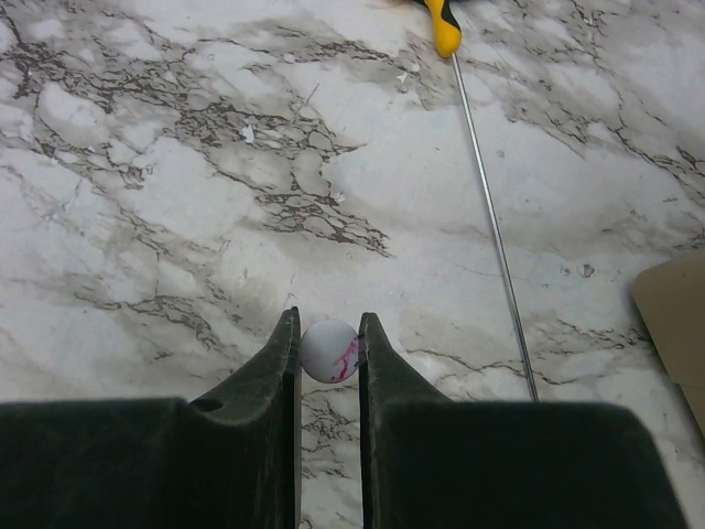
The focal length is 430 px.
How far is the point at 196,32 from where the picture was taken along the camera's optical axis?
8.68 inches

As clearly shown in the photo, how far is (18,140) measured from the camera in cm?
20.2

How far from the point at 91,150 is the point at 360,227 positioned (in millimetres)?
134

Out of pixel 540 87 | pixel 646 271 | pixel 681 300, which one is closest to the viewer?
pixel 681 300

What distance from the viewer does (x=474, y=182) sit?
0.730 ft

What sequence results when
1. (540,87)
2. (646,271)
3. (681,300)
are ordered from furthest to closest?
(540,87)
(646,271)
(681,300)

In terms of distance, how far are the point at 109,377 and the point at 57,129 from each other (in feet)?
0.397

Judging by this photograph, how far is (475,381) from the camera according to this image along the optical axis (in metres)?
0.206

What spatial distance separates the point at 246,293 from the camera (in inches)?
7.93

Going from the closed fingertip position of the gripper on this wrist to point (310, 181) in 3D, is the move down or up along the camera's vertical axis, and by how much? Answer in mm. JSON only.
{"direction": "up", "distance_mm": 62}

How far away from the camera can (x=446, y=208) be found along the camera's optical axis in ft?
0.717

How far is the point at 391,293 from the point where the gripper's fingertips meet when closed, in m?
0.064

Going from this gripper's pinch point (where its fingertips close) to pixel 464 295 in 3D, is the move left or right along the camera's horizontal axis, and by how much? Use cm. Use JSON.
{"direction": "right", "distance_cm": 5.9}

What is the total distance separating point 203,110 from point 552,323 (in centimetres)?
20.4

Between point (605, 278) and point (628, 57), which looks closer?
point (605, 278)

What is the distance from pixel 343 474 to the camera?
0.193 m

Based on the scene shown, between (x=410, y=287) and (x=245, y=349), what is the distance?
0.083m

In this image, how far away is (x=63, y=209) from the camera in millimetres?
199

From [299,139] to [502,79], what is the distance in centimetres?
11.7

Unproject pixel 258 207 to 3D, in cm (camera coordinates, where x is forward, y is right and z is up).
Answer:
(20.9, -4.7, 2.9)

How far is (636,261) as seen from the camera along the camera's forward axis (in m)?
0.225

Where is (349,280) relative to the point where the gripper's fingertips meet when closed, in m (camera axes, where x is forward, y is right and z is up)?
(0.058, 0.003, 0.013)

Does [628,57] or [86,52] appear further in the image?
[628,57]

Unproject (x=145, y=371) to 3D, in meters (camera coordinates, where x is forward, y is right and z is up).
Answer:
(0.191, -0.094, -0.047)

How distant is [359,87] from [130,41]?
11.8cm

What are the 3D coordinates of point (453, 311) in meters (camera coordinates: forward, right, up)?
(0.210, 0.047, -0.021)
